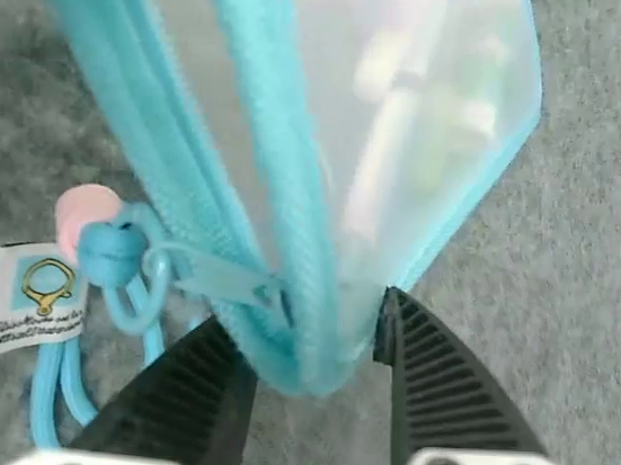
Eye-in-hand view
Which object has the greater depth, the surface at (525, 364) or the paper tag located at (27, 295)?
surface at (525, 364)
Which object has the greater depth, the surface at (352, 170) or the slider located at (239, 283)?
surface at (352, 170)
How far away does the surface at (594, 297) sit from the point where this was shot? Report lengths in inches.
10.7
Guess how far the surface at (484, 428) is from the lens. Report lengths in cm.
8.5
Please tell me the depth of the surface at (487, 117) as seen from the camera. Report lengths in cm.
19.6
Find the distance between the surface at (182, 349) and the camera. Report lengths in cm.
10.3
